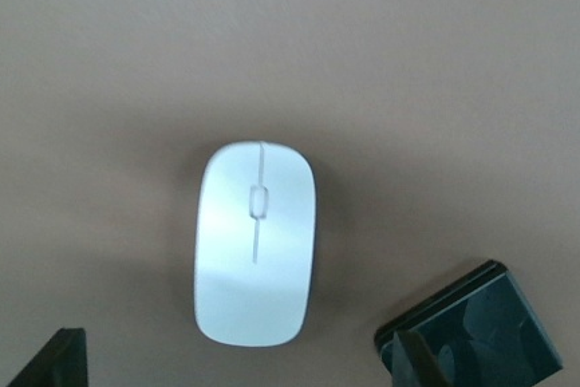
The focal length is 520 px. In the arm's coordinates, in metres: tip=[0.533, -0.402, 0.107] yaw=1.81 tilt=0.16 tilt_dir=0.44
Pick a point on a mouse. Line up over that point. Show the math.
Mouse: at (259, 190)
Where the gripper would land: (245, 224)
Error right in the image ≈ 0.007 m
Error up in the image ≈ 0.016 m
Image right, in the arm's axes = (cos(yaw), sin(yaw)) = (cos(1.81), sin(1.81)) = (-0.237, 0.972)
Image up, in the arm's axes = (-sin(yaw), cos(yaw)) = (-0.972, -0.237)
Move = error right · image right + error up · image up = 0.007 · (-0.237, 0.972) + 0.016 · (-0.972, -0.237) = (-0.017, 0.003) m
Goal = tip + move = (0.533, -0.402) + (-0.017, 0.003) = (0.516, -0.399) m
Distance to move = √((-0.017)² + 0.003²) = 0.017 m
Already lined up (within 0.02 m)? 0.017 < 0.02, so yes
